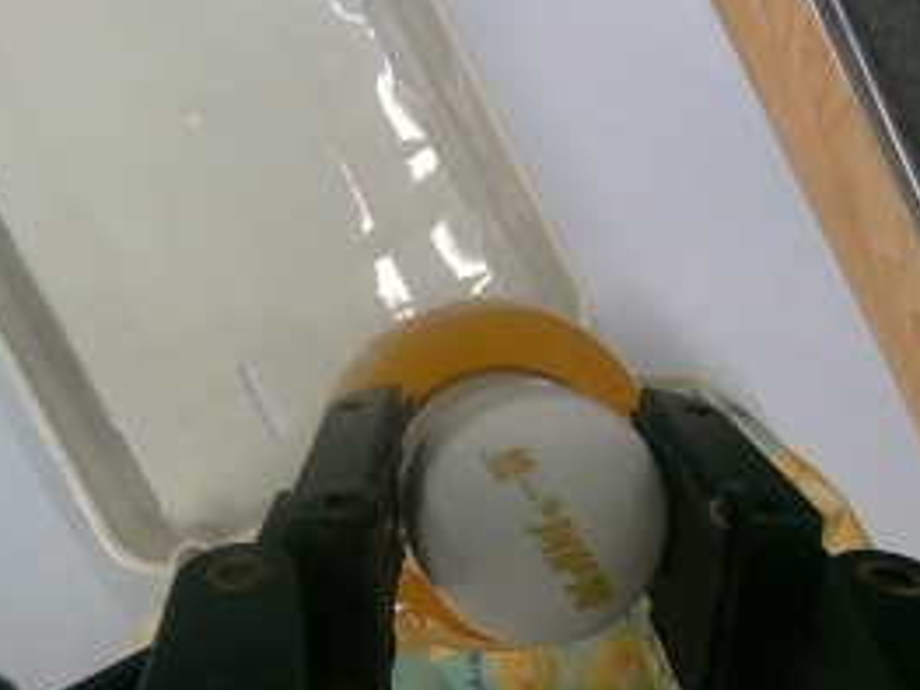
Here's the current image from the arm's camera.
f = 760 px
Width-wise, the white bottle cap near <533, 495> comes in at 3.0 centimetres.
